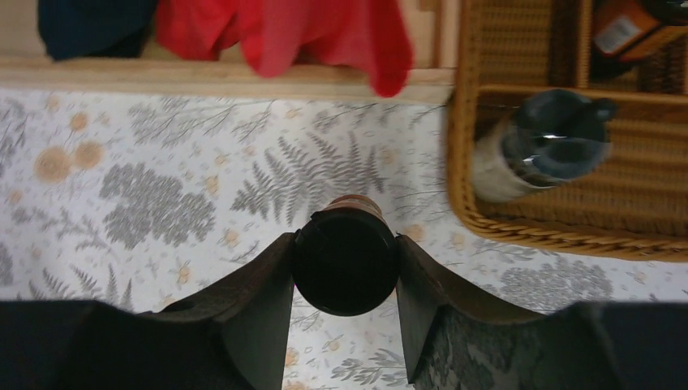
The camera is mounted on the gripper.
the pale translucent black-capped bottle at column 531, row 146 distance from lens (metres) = 0.22
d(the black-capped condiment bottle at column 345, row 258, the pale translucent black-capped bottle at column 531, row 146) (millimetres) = 163
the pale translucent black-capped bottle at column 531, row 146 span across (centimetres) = 6
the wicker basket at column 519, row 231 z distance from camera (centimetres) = 28
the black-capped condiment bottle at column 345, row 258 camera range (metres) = 0.13
